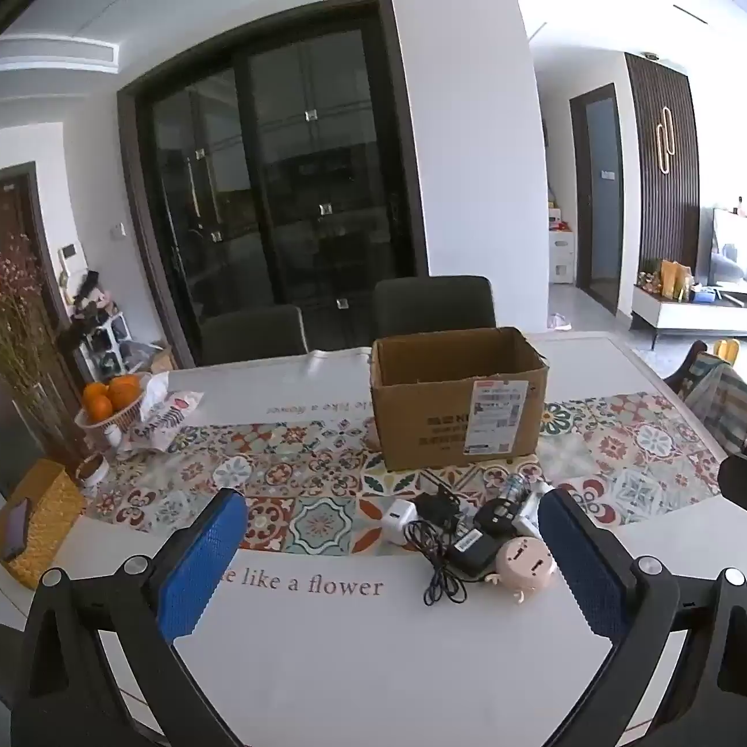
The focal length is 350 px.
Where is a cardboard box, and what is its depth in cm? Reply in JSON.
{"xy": [446, 392], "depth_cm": 44.6}
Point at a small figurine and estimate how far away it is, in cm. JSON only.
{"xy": [526, 563], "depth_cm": 33.0}
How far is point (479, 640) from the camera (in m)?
0.294
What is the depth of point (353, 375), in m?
0.802
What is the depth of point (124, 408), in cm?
65.7
